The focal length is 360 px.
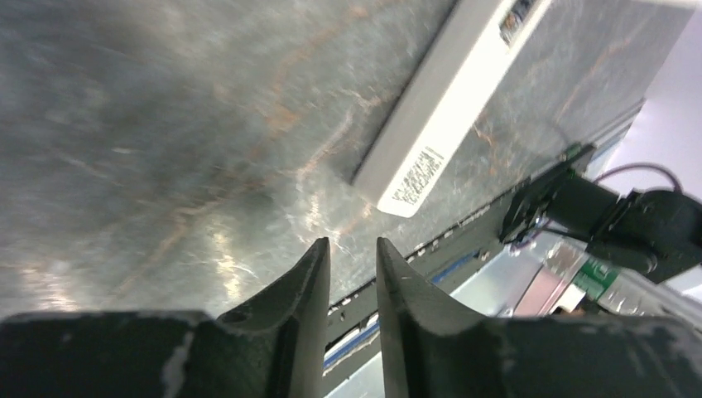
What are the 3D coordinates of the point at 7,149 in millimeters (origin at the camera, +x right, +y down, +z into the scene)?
(-78, -11, 80)

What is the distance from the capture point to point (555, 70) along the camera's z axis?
260mm

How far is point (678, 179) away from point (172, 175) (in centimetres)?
75.3

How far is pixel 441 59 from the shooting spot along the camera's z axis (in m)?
0.148

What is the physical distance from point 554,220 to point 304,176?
1.205ft

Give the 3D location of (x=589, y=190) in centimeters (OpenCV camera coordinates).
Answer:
(25.6, -1.1, 38.9)

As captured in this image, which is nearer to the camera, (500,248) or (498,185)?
(498,185)

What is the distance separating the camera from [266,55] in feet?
0.355

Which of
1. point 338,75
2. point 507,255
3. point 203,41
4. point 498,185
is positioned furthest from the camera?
point 507,255

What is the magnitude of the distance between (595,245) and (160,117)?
41.2 centimetres

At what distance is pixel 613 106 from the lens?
450 millimetres

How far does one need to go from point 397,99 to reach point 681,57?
23.77 inches

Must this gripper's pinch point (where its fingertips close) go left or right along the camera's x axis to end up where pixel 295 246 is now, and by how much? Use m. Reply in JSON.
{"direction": "left", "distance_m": 0.027}

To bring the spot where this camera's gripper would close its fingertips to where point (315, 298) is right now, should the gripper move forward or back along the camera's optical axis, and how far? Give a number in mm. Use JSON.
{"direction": "back", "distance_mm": 57}

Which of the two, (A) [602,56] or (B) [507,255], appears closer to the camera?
(A) [602,56]

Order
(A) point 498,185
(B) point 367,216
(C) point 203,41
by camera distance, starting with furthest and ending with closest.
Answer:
(A) point 498,185, (B) point 367,216, (C) point 203,41

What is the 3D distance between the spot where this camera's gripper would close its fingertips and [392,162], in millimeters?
40

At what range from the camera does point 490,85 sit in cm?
16.6

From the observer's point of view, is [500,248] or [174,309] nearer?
[174,309]

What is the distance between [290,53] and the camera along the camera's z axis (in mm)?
113

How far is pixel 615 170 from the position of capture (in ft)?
2.079

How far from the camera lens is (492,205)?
333 mm

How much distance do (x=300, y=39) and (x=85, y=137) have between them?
6.5cm

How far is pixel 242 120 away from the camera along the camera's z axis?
0.115m

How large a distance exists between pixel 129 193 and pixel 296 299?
0.198 feet

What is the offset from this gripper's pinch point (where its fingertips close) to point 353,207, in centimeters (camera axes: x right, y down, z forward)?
(0.0, -1.5, 3.4)

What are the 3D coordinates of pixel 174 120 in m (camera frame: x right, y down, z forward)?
(-0.051, -0.022, 0.100)
